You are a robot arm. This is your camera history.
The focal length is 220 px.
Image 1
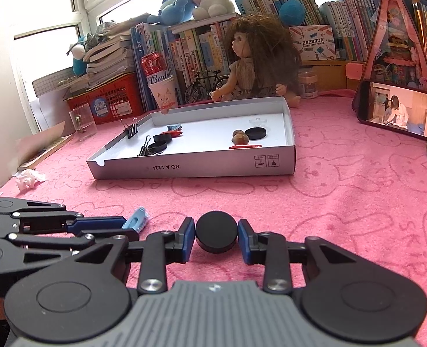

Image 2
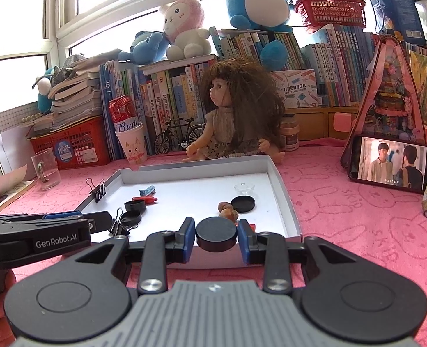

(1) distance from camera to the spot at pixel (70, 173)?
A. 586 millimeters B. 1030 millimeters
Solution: A
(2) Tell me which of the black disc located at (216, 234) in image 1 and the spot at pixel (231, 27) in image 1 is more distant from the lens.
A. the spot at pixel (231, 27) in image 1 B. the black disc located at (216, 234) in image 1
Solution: A
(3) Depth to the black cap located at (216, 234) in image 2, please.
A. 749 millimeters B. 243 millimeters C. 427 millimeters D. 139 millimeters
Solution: D
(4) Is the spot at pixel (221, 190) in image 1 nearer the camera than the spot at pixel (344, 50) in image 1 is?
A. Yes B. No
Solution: A
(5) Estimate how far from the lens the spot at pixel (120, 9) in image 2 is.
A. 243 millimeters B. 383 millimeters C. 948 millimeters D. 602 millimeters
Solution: D
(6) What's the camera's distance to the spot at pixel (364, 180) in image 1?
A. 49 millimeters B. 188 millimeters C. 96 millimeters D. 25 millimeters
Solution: B
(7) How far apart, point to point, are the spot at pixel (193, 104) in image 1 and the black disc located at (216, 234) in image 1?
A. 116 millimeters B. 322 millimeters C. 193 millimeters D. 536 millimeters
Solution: D
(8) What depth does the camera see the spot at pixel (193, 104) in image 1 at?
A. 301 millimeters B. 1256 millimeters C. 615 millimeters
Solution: C
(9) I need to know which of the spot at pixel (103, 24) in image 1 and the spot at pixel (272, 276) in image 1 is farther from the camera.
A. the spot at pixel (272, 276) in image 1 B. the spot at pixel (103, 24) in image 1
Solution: B
